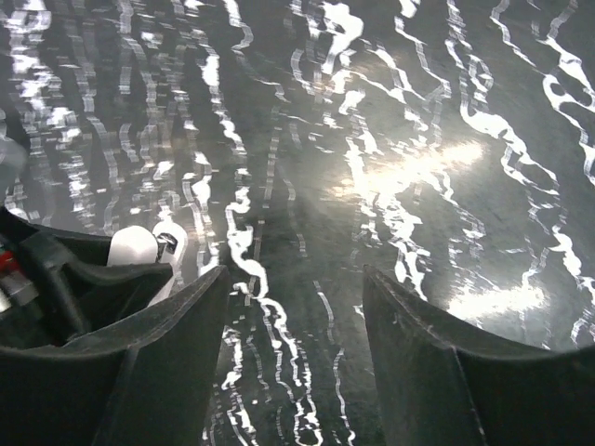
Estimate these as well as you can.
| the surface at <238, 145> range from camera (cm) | 32.9 |
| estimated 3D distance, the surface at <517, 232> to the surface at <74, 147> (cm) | 43.0 |
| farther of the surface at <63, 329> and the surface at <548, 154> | surface at <548, 154> |
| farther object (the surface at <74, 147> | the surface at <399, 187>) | surface at <74, 147> |
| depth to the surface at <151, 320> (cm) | 8.8 |
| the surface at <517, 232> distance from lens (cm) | 26.2 |
